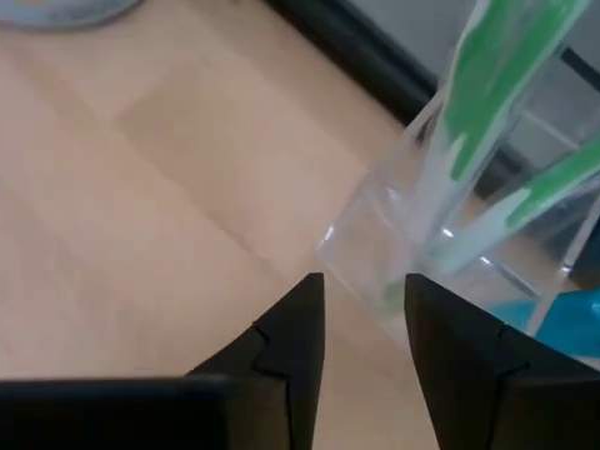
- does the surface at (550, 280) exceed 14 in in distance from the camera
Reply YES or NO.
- NO
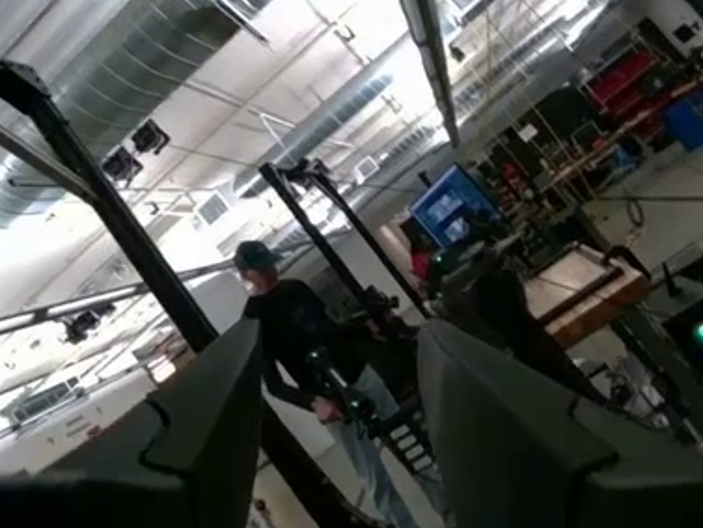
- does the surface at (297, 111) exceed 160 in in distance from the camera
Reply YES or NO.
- YES
